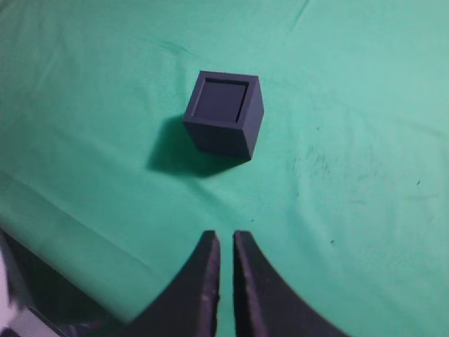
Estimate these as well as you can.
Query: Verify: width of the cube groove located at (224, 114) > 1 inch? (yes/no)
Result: Yes.
